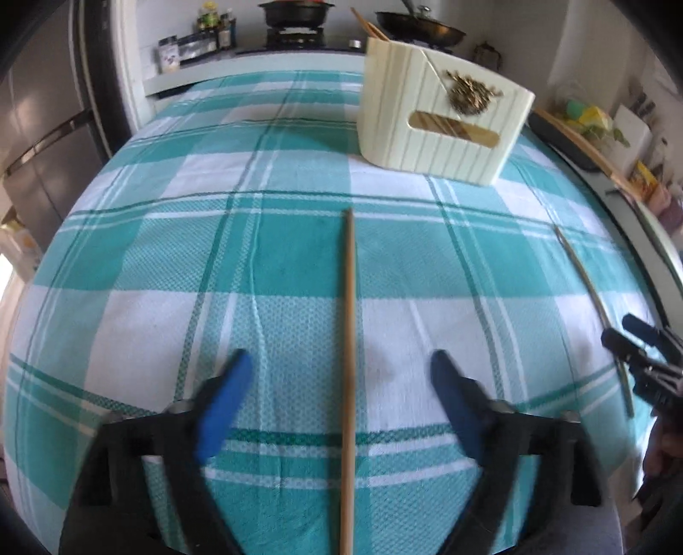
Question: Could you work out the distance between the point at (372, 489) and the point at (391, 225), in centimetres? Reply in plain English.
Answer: They're about 17.4 centimeters apart.

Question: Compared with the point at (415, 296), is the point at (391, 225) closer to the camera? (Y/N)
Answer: N

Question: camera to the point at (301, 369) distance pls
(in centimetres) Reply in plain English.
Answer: 12.9 centimeters or so.

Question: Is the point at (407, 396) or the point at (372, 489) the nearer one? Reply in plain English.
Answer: Closer: the point at (372, 489)

